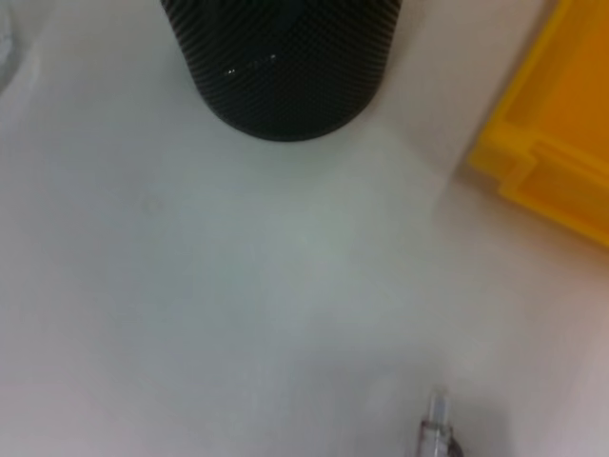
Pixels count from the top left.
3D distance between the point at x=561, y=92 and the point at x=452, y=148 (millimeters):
46
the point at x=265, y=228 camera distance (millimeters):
215
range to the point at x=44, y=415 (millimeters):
202
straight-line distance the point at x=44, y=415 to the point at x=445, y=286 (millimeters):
148
